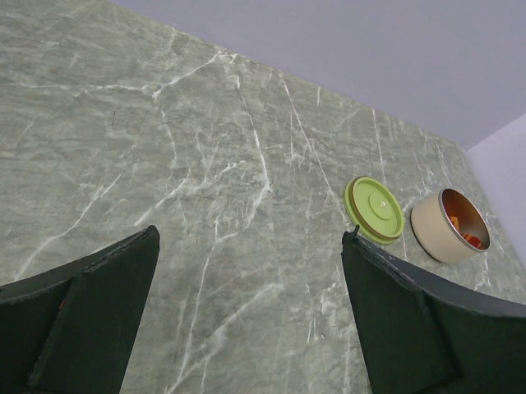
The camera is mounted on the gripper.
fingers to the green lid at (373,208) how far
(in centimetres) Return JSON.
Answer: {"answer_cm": 38.4}
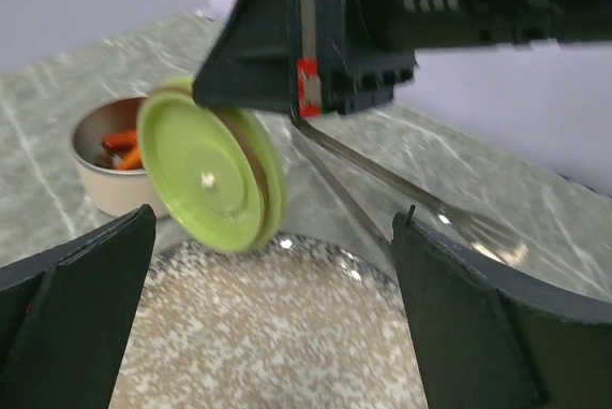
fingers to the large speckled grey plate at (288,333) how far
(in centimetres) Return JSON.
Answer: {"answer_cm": 18.6}
